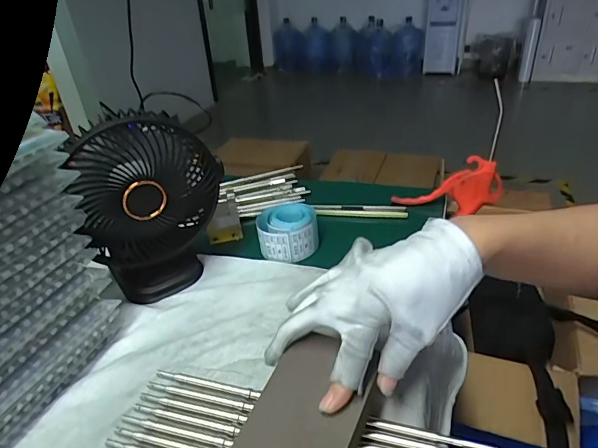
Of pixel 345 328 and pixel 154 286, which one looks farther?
pixel 154 286

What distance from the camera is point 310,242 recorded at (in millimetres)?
485

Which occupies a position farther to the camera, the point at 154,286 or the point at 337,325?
the point at 154,286

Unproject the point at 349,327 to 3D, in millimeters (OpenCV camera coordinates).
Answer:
(34, 69, 289)

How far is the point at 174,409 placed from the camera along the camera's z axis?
337mm

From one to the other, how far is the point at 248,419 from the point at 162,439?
2.50 inches

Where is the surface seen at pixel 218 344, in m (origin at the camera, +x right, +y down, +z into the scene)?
(-0.073, 0.108, 0.392)

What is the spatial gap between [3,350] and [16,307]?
0.031m

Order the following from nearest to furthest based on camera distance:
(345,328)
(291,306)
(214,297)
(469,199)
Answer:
1. (345,328)
2. (291,306)
3. (214,297)
4. (469,199)

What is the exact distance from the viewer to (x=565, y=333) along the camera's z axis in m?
0.599

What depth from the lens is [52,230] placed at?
1.092 ft

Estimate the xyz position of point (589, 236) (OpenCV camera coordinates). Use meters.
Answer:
(0.207, 0.009, 0.312)

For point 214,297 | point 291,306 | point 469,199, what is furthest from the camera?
point 469,199

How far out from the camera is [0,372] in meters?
0.319

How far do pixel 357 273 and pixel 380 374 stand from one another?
2.75 inches

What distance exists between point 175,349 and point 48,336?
0.101 m

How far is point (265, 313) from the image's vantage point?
16.60 inches

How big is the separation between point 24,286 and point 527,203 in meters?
2.208

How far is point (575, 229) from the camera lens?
12.12 inches

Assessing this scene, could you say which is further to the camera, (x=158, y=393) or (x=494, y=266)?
(x=158, y=393)

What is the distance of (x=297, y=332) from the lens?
12.42 inches

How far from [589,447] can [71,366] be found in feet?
2.188

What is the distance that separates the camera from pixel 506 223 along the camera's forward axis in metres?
0.304
